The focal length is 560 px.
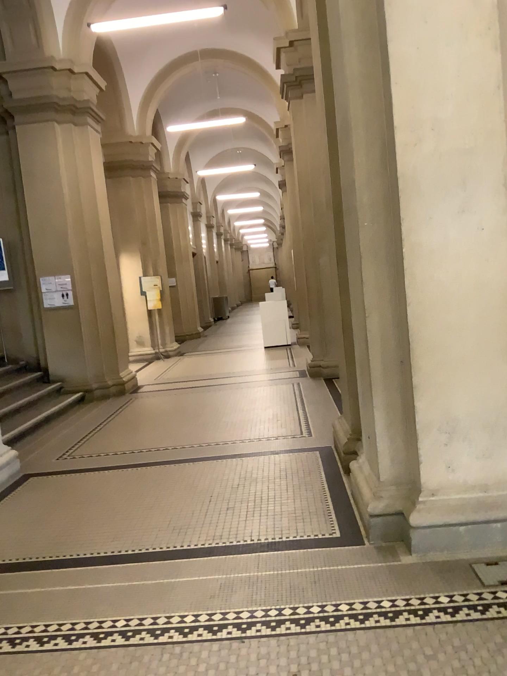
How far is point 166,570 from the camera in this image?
2947 mm

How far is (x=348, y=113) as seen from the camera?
2961mm

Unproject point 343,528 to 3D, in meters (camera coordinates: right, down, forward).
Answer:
(0.51, 1.10, 3.23)

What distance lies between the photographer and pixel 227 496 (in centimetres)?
390

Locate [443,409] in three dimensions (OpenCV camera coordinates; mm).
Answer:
(962, 373, 2867)

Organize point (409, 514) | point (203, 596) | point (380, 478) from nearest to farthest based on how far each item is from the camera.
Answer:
point (203, 596), point (409, 514), point (380, 478)

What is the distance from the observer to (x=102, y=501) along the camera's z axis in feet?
13.3

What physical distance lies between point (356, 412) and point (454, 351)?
1.22 meters

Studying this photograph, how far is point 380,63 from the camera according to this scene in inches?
110

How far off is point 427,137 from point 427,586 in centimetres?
211

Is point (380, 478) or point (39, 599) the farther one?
point (380, 478)

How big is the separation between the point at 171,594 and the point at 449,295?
1989 millimetres

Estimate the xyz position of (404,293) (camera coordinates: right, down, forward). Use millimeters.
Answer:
(770, -221, 2902)

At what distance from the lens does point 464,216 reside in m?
2.77

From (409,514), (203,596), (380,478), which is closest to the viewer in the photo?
(203,596)

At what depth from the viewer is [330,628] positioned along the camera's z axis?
2.33 m

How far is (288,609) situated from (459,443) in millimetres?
1183

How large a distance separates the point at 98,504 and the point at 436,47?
11.5 feet

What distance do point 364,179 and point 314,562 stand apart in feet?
6.57

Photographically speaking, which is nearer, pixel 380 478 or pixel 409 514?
pixel 409 514

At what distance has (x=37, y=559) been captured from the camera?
3211 millimetres

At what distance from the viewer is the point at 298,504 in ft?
11.9
